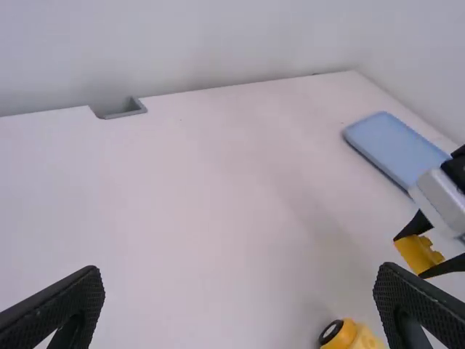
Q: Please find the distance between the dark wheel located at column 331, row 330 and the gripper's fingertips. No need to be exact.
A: Roughly 8 in.
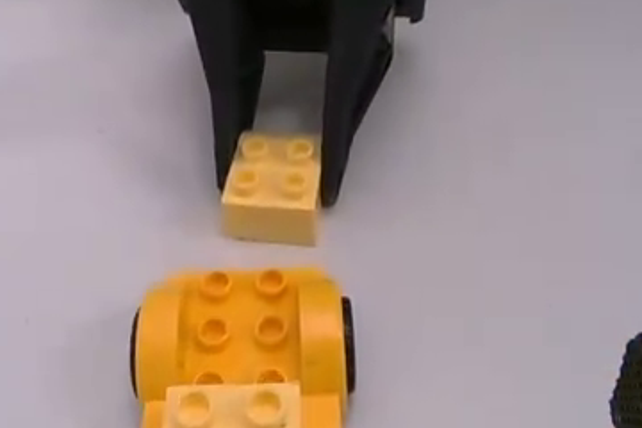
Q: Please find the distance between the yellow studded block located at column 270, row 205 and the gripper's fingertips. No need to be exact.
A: Roughly 5 in.
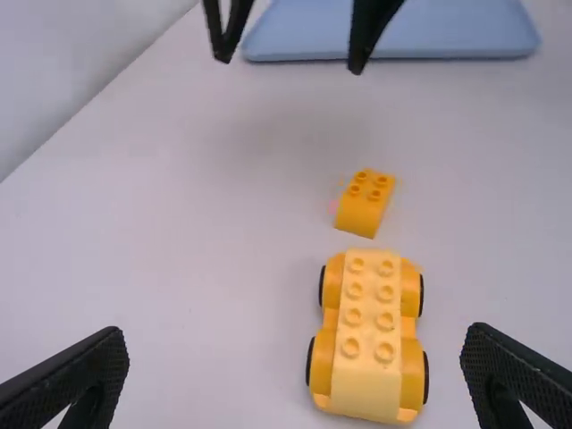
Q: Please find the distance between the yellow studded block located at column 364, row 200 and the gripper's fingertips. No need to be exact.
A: Roughly 7 in.
